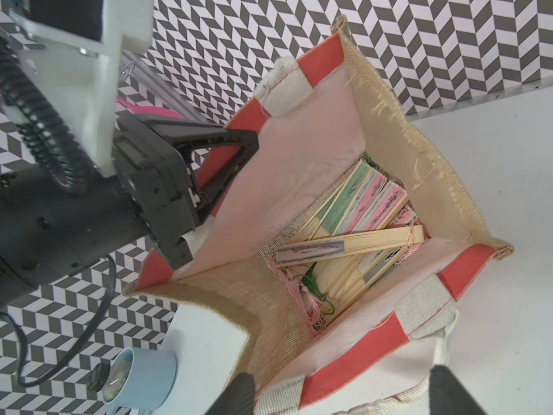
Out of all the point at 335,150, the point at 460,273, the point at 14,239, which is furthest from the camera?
the point at 335,150

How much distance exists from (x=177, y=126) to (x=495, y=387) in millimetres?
364

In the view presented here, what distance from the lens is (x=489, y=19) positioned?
14.21 inches

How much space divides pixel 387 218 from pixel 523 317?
0.575ft

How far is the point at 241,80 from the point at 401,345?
55.7cm

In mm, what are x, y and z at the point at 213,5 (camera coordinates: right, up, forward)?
(-101, 312, 507)

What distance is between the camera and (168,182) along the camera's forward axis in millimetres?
186

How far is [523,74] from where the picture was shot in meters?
0.395

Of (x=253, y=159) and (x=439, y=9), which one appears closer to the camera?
(x=253, y=159)

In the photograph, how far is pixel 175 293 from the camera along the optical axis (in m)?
0.283

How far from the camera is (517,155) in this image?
361 mm

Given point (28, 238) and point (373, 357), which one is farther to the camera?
point (373, 357)

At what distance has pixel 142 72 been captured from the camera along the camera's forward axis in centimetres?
71.9

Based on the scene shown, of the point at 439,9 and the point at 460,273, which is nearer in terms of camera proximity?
the point at 460,273

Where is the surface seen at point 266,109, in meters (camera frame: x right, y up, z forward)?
(-0.007, 0.078, 0.253)

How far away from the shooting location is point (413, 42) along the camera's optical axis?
0.423 metres

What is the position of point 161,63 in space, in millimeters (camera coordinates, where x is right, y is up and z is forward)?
(-243, 291, 673)

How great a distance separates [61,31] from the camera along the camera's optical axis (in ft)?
0.468

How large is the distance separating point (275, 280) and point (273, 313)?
6.1 cm

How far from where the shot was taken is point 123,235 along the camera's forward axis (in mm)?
197

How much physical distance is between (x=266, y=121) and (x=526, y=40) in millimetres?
384

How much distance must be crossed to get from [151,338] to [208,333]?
0.804ft

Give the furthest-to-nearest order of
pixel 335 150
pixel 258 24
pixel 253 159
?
pixel 258 24, pixel 335 150, pixel 253 159
